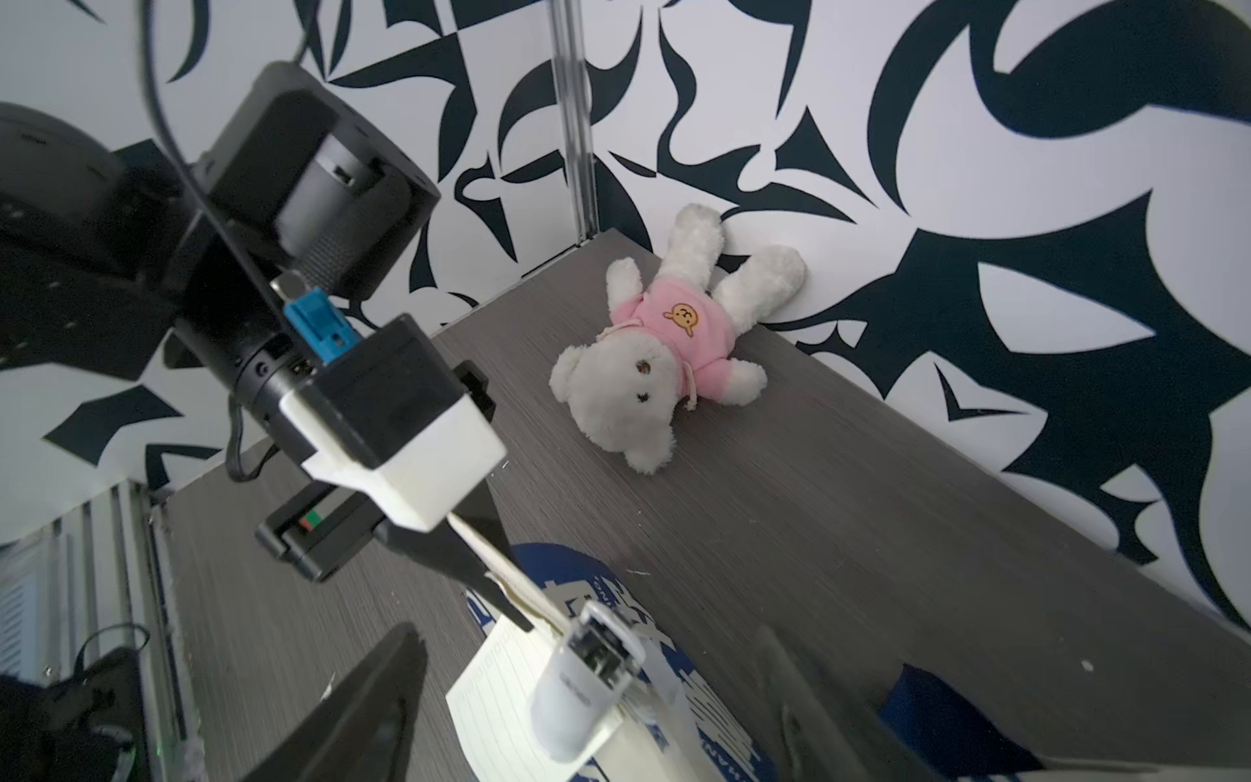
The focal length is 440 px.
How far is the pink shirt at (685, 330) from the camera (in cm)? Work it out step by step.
Real size ≈ 12.6 cm
Endpoints: (642, 294), (730, 368)
Size in pixels = √((730 − 642)² + (368 − 294)²) = 115 px
Distance from the camera = focal length × real size ÷ size in pixels = 440 × 12.6 ÷ 115 = 48.2 cm
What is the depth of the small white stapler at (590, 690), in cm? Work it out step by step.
Real size ≈ 2.4 cm
Endpoints: (548, 661), (615, 707)
Size in pixels = √((615 − 548)² + (707 − 661)²) = 81 px
Distance from the camera = focal length × real size ÷ size in pixels = 440 × 2.4 ÷ 81 = 13.0 cm
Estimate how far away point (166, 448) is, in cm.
55.0
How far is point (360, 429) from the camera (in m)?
0.10
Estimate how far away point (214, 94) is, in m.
0.43
